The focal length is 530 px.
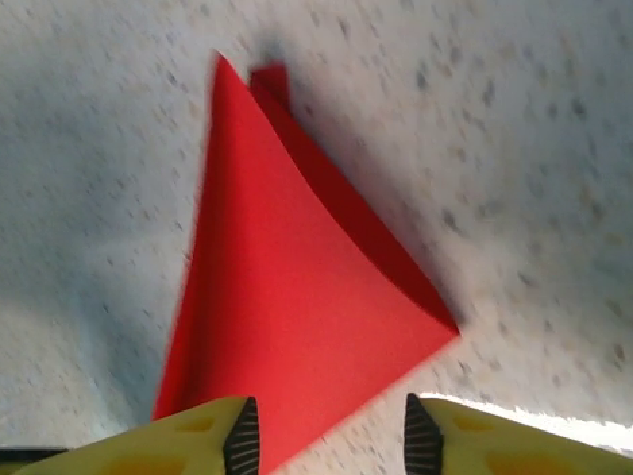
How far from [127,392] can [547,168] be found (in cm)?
22.2

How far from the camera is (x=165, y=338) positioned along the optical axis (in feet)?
0.72

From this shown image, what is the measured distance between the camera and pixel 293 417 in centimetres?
16.5

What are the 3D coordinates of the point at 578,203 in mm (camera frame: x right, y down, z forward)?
(49, -7, 98)

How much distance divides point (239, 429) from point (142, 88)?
14.9 centimetres

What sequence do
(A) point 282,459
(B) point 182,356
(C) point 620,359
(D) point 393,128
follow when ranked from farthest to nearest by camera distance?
(B) point 182,356 → (A) point 282,459 → (D) point 393,128 → (C) point 620,359

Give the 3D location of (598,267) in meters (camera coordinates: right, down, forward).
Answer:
(0.053, 0.006, 0.098)

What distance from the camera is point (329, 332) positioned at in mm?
147

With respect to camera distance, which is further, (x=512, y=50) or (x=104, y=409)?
(x=104, y=409)

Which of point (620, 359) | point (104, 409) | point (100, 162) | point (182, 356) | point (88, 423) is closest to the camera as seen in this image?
point (620, 359)

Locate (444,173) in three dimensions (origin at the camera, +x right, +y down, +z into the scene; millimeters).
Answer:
(28, -14, 116)

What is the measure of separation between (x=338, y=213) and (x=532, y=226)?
1.91 inches

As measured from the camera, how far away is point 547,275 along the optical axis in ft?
0.34

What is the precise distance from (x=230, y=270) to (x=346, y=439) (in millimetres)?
63

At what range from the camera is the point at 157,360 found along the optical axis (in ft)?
0.74

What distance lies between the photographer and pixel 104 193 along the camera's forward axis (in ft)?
0.76

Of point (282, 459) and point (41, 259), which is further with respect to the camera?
point (41, 259)

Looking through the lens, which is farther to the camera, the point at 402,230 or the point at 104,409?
the point at 104,409

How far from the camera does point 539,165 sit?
10.2 cm

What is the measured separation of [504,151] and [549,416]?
0.06 meters

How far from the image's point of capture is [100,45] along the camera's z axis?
20.9 cm

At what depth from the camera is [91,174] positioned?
23.5 cm

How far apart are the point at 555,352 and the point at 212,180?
0.361 feet
